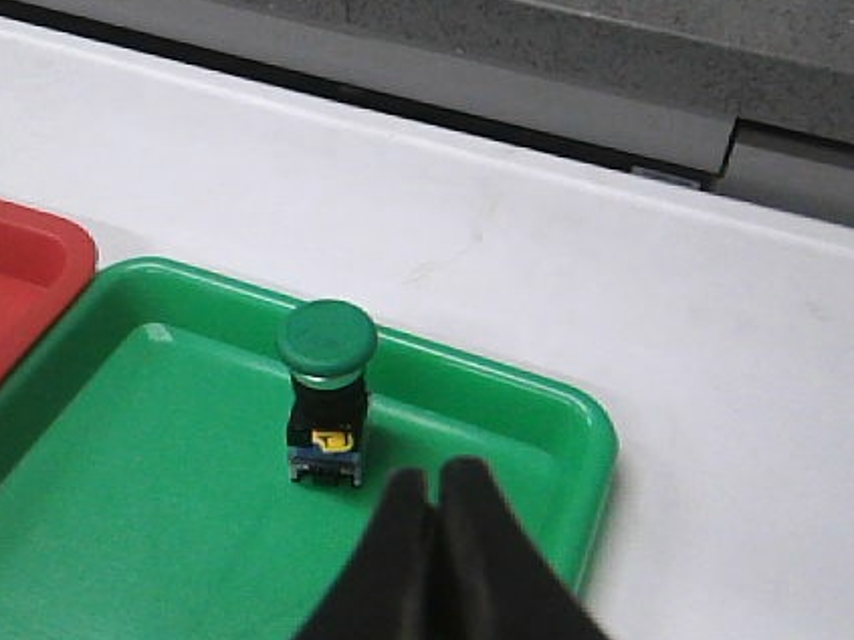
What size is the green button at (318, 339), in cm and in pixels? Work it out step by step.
Physical size: about 3.6 cm
Endpoints: (279, 339), (376, 339)
Size in the image = 376 - 279 = 97 px
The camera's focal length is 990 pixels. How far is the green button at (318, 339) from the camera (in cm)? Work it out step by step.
Depth = focal length * physical size / size in the image = 990 * 3.6 / 97 = 36.7 cm
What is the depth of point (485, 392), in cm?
43.4
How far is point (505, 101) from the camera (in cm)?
58.4
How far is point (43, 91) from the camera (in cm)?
61.5
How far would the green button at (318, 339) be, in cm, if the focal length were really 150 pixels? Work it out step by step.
Depth = focal length * physical size / size in the image = 150 * 3.6 / 97 = 5.6 cm
